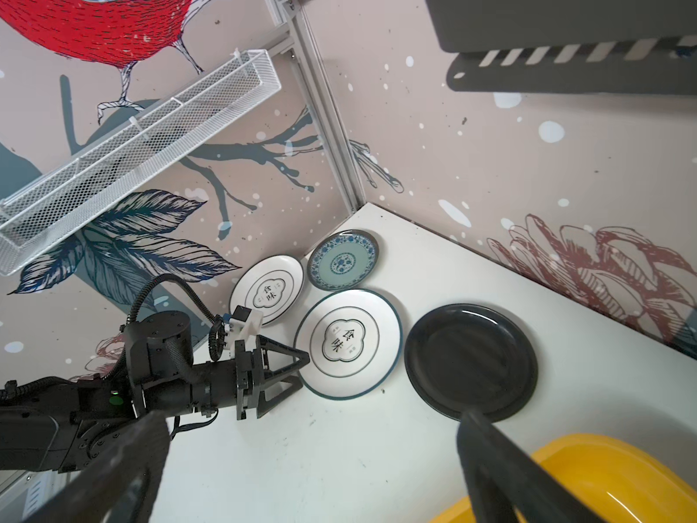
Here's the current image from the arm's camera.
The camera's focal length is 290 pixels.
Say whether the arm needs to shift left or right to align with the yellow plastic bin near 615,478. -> right
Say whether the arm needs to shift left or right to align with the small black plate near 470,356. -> right
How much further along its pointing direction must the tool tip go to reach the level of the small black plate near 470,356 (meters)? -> 0.231
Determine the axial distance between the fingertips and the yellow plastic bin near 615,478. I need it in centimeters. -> 8.4
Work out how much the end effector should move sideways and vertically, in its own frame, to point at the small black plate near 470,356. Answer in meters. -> 0.206 to the right, 0.193 down
